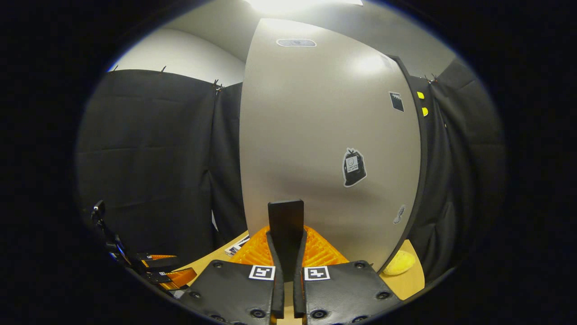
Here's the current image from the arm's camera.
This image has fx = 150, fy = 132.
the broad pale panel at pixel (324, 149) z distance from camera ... 124 mm
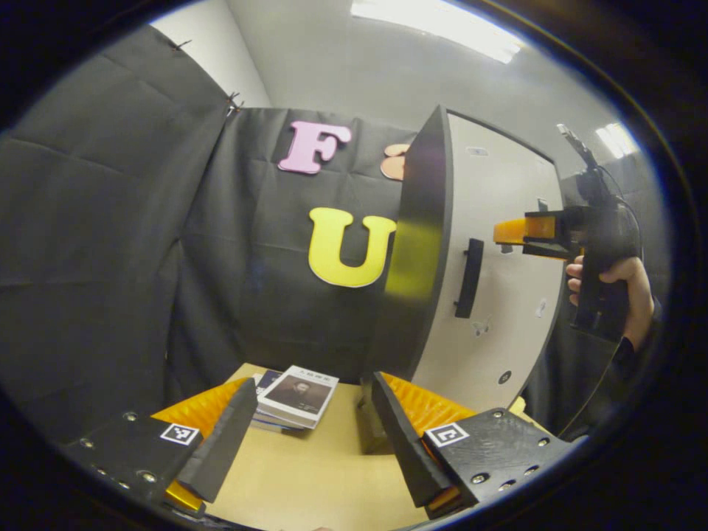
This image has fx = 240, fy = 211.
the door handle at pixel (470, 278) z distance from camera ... 373 mm
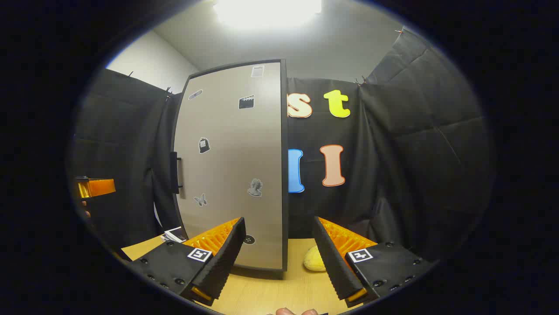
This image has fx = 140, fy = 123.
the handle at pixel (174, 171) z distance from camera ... 326 mm
